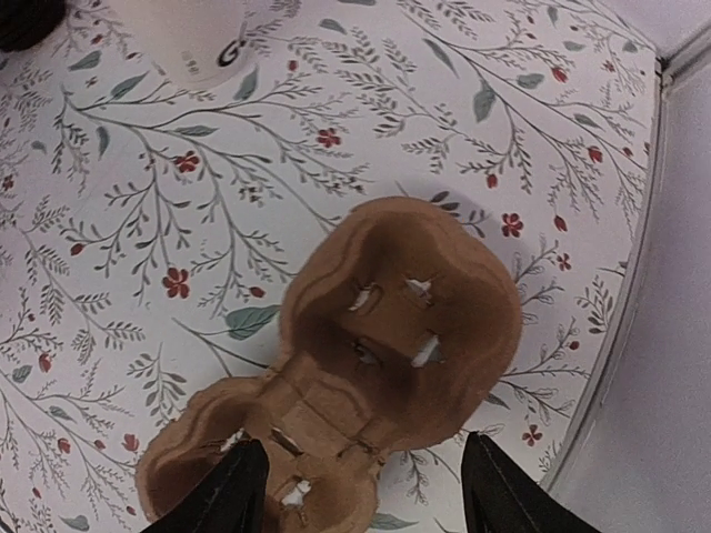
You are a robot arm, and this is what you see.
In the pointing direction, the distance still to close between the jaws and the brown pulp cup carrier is 112 mm.
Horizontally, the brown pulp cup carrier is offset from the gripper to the right.
